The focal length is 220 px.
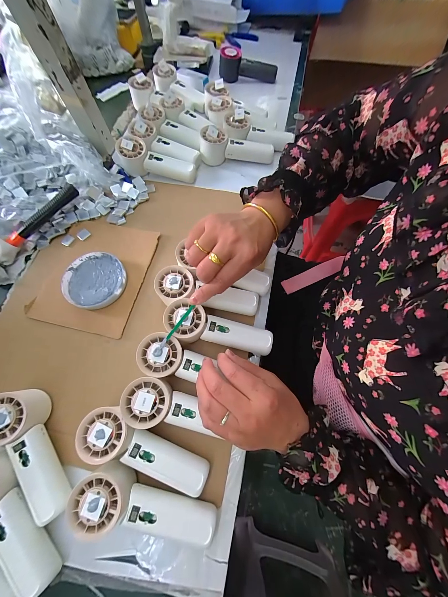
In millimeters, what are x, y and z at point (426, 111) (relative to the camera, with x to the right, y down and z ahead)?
(202, -187, 221)

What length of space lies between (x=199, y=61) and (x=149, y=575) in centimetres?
104.2

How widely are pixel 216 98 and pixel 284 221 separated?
41.8cm

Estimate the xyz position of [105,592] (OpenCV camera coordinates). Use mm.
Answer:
(-132, 327, 246)

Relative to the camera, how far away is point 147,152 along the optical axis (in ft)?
1.470

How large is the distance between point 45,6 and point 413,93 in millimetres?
524

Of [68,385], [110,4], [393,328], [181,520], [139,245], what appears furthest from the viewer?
[110,4]

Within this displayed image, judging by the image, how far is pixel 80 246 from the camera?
41.3 centimetres

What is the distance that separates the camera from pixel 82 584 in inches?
9.82

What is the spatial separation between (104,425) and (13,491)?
0.428ft

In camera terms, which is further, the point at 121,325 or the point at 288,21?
the point at 288,21

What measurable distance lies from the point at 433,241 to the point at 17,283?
58.2 cm

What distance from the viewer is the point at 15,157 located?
444 mm

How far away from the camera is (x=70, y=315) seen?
0.365 m

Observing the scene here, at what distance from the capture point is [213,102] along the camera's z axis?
0.494 metres

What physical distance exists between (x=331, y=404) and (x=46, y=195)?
64.3cm

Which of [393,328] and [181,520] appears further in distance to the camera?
[181,520]

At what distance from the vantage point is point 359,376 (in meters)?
0.206

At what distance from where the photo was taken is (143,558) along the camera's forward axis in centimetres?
25.7

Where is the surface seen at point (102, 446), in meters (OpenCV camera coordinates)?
(-0.137, 0.167, 0.251)

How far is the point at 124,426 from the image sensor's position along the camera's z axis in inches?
10.27

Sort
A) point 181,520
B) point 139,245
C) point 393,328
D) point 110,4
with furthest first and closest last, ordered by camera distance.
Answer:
1. point 110,4
2. point 139,245
3. point 181,520
4. point 393,328

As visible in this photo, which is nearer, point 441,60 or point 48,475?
point 441,60
